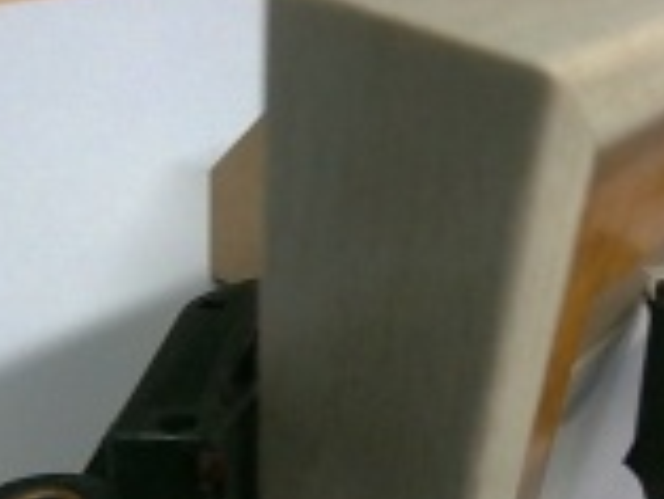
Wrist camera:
> the camera and point (484, 331) less than 1.1 inches apart?
No
> Given point (48, 302) and point (315, 99), return the one farther from the camera.
point (48, 302)
> How far away does point (150, 471) sit from the point where this was shot in inches?
2.9
> Estimate the true distance between point (484, 331) and point (150, 471). Give it in inches.
1.2
> Looking at this photo, what's the depth of point (408, 52) in inches?
2.5
> Give me the depth of point (429, 95). Give it in inches.
2.5
> Is the gap between the camera and point (107, 133) smaller than 7.7 inches?
No
